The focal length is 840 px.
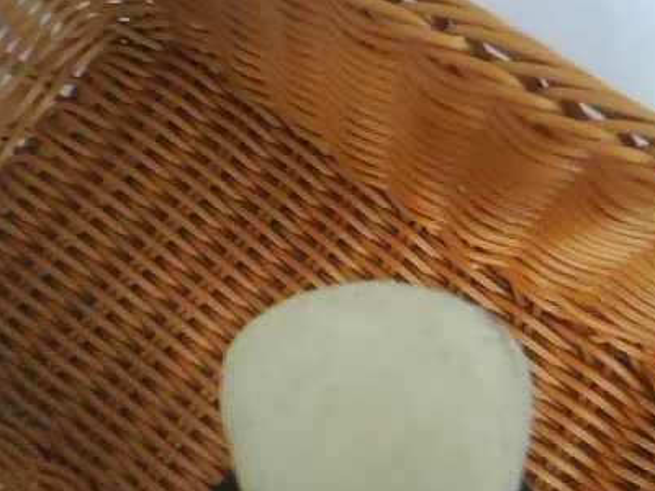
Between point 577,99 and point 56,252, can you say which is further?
point 56,252

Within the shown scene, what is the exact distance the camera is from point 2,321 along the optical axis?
0.255 metres

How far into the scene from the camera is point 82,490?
242mm

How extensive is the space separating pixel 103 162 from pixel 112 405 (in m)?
0.074

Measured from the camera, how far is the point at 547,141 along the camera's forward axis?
0.614 ft

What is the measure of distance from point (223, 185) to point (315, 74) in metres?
0.050

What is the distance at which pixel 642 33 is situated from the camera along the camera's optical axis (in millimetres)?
270

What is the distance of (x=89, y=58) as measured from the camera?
27.1 centimetres

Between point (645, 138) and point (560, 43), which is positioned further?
point (560, 43)

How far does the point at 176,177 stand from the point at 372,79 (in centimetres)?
8.0

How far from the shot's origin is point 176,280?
0.255 metres

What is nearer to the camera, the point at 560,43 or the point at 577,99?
the point at 577,99

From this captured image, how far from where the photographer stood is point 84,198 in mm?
263

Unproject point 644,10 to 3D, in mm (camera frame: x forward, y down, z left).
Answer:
(271, -76, -103)

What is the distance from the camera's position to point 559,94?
18.1cm

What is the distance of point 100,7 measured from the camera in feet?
0.864

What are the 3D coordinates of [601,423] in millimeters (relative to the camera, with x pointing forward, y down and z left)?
(240, 52, -80)

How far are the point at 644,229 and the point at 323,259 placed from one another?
0.096 meters

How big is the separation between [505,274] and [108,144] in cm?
12.8

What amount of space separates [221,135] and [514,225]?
0.098m

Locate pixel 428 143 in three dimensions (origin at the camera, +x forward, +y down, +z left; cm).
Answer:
(22.1, -2.7, -2.7)
